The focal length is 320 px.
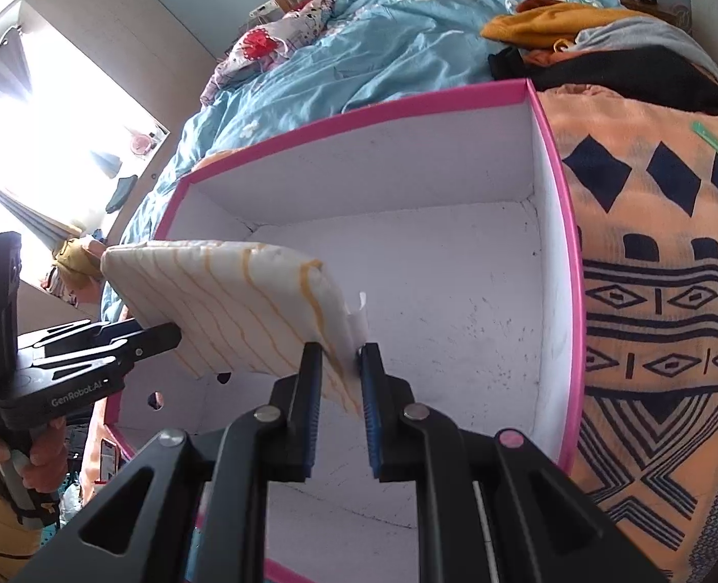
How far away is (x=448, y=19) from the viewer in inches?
21.62

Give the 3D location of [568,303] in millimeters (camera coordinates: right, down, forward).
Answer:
(73, 5, 92)

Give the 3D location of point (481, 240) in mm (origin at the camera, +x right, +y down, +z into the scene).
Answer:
(87, -35, 210)

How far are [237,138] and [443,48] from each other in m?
0.465

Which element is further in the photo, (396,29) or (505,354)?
(396,29)

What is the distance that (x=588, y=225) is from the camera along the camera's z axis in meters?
0.176

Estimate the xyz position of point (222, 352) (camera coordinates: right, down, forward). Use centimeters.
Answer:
(-8.1, 3.7, 17.4)

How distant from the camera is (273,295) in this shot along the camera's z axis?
0.116 m

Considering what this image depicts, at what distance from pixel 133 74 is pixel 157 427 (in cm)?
250.7

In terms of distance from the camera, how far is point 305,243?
283mm

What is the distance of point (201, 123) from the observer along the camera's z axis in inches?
35.55

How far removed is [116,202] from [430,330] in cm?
237.6

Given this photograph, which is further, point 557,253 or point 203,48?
point 203,48

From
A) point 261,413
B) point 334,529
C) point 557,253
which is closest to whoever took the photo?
point 261,413

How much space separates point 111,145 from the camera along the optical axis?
1636 millimetres

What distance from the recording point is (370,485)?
183 millimetres

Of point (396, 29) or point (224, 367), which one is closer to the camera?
point (224, 367)

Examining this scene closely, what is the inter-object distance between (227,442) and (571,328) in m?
0.104

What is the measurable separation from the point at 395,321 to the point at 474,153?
12.4 centimetres

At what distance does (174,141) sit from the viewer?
1.886 metres

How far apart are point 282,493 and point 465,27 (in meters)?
0.912

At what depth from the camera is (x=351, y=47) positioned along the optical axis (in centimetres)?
60.0

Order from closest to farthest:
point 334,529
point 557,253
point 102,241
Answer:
point 557,253 < point 334,529 < point 102,241
